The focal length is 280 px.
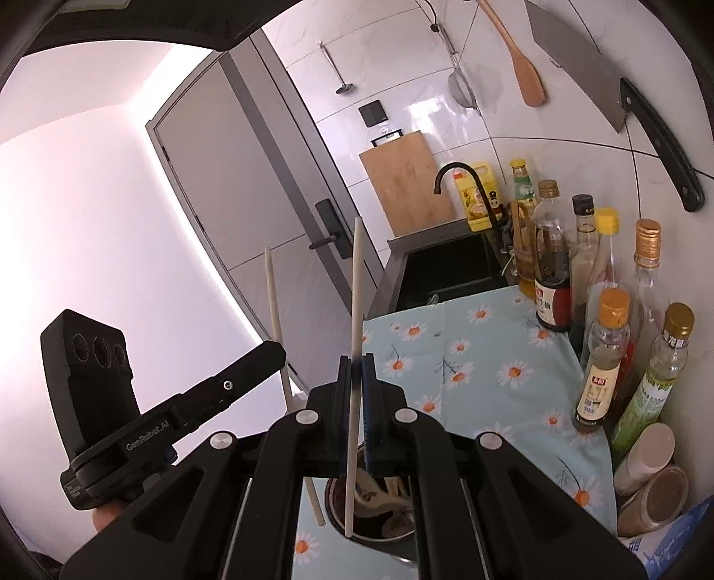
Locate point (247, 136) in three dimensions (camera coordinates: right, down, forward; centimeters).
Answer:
(-48.5, -72.8, 103.2)

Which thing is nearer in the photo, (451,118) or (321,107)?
(451,118)

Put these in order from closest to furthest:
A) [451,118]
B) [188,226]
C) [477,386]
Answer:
1. [477,386]
2. [451,118]
3. [188,226]

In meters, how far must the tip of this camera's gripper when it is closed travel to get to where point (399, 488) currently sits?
0.174

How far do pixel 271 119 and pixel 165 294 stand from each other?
1015mm

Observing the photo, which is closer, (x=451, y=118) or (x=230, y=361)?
(x=451, y=118)

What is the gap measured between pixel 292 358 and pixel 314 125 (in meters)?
1.387

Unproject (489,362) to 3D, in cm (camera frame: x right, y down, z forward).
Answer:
(23.7, 11.6, 42.9)

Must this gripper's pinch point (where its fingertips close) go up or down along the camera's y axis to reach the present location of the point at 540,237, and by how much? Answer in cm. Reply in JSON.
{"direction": "up", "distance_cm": 12.9}

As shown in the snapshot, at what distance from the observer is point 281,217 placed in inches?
48.13

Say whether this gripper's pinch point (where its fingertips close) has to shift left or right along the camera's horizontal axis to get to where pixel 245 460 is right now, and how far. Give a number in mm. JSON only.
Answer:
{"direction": "left", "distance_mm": 33}

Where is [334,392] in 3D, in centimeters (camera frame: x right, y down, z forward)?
(-0.7, 3.5, 9.6)

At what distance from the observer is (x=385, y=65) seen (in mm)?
732

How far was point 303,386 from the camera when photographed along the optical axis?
1.874 m

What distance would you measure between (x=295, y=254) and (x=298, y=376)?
91.7 centimetres

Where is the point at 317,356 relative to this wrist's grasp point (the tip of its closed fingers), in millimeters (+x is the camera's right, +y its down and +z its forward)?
(-229, 335, 1531)

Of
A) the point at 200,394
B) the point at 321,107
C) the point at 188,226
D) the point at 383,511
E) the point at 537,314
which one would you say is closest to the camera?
the point at 200,394

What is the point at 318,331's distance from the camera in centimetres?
154.6

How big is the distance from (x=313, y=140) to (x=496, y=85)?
74.1 centimetres

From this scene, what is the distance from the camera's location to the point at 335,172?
1.032m

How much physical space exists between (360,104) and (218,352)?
1.451m

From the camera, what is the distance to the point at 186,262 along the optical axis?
1.348 meters

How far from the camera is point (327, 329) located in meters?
1.518

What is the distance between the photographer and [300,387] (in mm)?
1885

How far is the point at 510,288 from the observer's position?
56.9cm

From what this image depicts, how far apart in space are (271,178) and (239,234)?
368 mm

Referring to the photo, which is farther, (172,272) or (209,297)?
(209,297)
